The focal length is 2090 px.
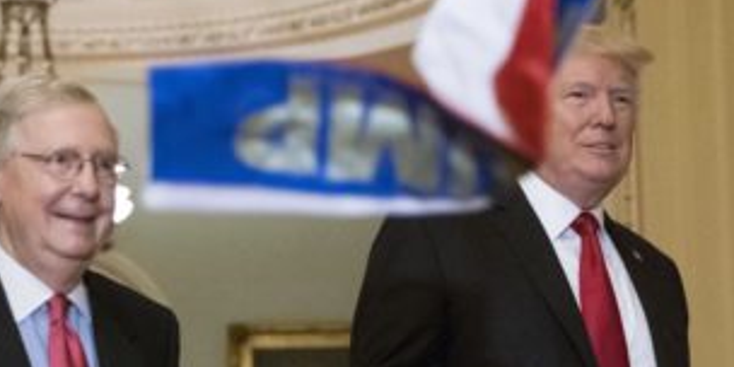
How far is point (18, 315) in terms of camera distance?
10.9 feet

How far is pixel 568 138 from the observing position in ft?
10.3

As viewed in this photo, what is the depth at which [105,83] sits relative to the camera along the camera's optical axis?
50.8ft

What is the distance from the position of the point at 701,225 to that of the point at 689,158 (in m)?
0.24

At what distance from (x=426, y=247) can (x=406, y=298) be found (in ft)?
0.30

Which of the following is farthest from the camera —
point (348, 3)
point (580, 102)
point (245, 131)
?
point (348, 3)

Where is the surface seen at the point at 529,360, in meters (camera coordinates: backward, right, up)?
(-3.15, 0.25, -0.27)

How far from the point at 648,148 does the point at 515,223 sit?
433 cm

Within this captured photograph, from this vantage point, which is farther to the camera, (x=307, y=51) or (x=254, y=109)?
(x=307, y=51)

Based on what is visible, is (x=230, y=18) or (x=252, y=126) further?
(x=230, y=18)

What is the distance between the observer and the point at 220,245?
1570cm

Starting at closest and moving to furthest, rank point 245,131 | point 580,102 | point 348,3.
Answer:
point 245,131 < point 580,102 < point 348,3

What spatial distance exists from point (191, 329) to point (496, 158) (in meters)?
14.1

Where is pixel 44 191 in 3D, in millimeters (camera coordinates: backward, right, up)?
(-3130, -481, -13)

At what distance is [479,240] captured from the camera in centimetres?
322

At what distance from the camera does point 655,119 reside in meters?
7.39

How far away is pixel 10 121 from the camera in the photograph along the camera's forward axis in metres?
3.17

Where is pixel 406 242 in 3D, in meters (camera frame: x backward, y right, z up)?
(-3.20, 0.06, -0.09)

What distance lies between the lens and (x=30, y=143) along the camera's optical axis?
10.3 feet

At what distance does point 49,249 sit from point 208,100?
1647mm

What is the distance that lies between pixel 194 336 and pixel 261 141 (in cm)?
1404

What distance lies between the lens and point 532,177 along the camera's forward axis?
3314 mm
